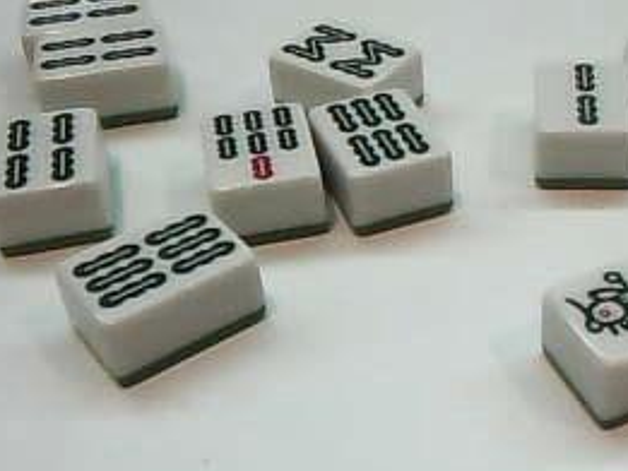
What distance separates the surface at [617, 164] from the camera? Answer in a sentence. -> The surface at [617, 164] lies at roughly 0.33 m from the camera.
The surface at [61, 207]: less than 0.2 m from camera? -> No
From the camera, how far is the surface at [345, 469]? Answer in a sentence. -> The camera is separated from the surface at [345, 469] by 0.26 m.
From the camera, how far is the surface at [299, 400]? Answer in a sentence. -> The picture puts the surface at [299, 400] at a depth of 0.28 m.
